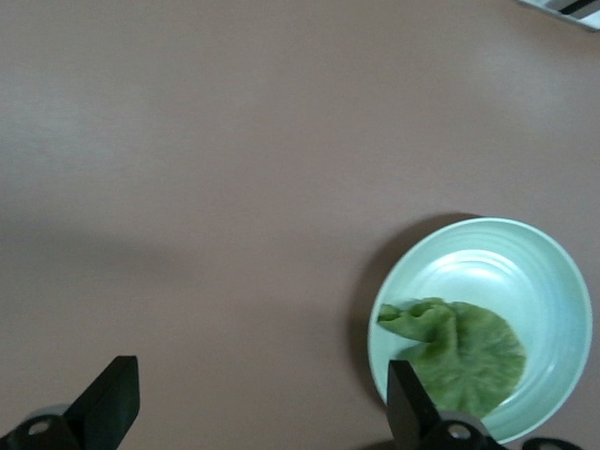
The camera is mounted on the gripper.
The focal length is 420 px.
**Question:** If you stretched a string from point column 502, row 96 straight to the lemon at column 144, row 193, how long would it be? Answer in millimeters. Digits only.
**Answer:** Lemon not found

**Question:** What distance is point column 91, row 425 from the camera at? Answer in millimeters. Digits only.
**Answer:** 116

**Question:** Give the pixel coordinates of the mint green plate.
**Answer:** column 549, row 260

